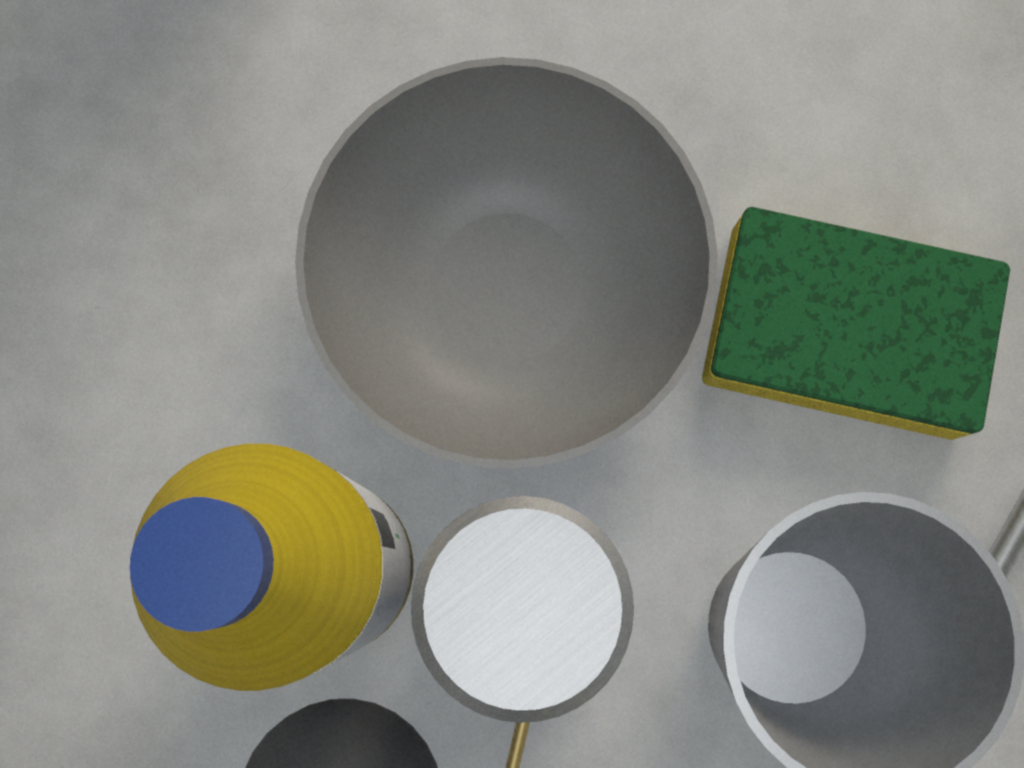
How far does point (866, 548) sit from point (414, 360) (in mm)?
184

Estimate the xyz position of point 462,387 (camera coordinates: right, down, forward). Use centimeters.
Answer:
(-2.0, 0.1, 48.4)

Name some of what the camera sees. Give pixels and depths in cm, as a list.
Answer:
- bowl (506, 262): 49.6 cm
- bottle (286, 565): 30.3 cm

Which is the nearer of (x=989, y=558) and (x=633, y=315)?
(x=989, y=558)

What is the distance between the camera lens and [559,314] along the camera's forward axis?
0.49 metres

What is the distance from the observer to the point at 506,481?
48.6 centimetres

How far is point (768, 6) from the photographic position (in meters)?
0.52

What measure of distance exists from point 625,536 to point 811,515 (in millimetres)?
117

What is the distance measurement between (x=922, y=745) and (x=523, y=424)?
0.590 ft

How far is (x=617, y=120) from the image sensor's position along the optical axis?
46.9 centimetres

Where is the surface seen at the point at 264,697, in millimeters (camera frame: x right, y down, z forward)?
(-95, 121, 473)

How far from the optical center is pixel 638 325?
18.92 inches

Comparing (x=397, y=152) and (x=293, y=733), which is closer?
(x=293, y=733)

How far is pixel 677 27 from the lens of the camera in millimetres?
516

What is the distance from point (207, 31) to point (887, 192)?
290 mm

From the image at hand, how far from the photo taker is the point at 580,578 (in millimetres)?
360

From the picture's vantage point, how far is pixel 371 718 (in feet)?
1.39
